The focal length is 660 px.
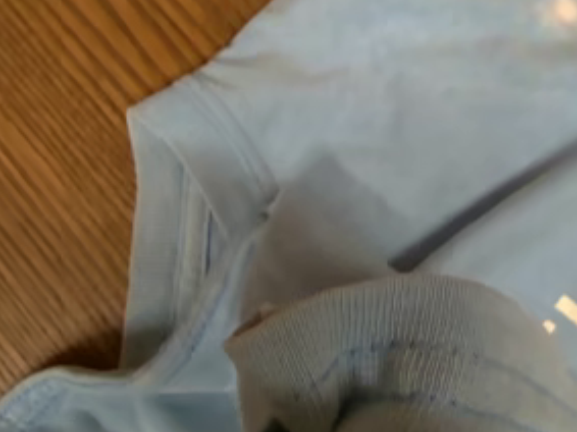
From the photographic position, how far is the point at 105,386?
20.8cm

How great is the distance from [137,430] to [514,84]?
16.4cm

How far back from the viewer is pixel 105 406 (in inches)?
8.29

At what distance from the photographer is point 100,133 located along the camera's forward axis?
8.49 inches

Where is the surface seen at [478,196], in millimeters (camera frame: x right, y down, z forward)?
(63, -6, 216)

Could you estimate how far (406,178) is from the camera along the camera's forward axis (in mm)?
216

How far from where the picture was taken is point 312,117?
0.214m

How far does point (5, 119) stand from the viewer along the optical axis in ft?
0.708

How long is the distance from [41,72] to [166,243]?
0.068 metres

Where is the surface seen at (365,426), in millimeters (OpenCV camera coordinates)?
(10, 27, 86)

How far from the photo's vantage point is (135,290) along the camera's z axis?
215 millimetres

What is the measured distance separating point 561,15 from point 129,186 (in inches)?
6.06

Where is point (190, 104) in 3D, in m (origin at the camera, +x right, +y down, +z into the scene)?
(-0.031, -0.035, 0.211)

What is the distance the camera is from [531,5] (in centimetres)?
21.6

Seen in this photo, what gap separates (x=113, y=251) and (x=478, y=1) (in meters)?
0.145

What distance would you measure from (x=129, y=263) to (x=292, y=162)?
62 mm

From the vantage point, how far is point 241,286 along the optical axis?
8.19 inches
